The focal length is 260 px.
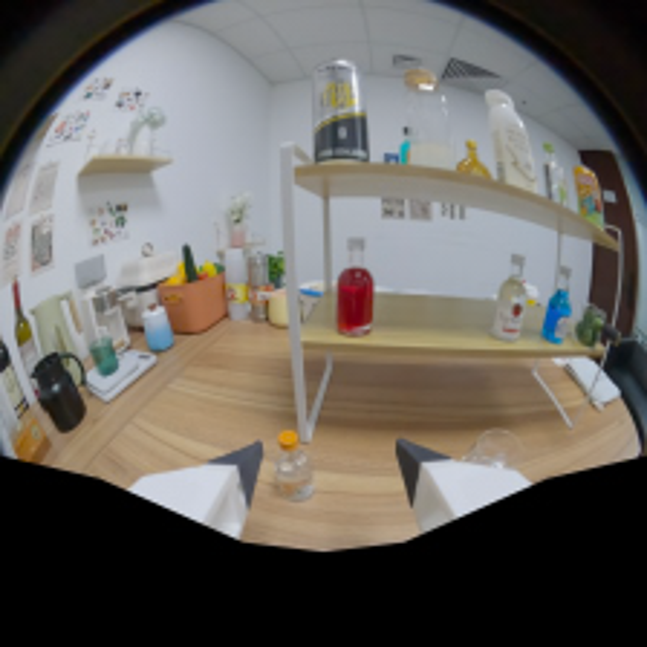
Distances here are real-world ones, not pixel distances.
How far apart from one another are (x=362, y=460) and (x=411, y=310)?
21.2 cm

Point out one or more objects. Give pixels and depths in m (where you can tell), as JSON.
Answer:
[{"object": "red-filled bottle", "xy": [356, 298], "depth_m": 0.246}, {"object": "two-level white-framed shelf", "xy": [434, 345], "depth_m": 0.237}, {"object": "orange basket", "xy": [194, 301], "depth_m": 0.621}, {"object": "blue bottle", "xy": [556, 316]}, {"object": "empty clear glass", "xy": [492, 449]}, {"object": "orange cap", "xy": [287, 440], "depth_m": 0.207}]

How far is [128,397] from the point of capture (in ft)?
1.241

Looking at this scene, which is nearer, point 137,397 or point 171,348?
point 137,397

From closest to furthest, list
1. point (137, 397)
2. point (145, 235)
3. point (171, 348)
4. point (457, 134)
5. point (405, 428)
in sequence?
point (405, 428) < point (137, 397) < point (171, 348) < point (145, 235) < point (457, 134)

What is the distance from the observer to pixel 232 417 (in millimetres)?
363

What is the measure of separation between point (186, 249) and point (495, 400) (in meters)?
0.766

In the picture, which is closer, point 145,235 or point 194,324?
point 194,324

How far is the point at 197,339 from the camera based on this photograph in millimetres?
633

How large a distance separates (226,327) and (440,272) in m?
1.813

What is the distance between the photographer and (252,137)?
4.768 ft

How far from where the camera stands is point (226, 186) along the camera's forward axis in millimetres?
1291

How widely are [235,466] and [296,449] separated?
5.19 inches

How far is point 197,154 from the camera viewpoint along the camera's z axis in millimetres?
954

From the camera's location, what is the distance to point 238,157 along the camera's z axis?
1334mm

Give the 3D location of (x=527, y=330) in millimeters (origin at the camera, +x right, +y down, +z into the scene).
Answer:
(275, 7, 257)

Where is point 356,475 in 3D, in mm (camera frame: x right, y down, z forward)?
(40, 182, 266)

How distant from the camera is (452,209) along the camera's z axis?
169.9cm
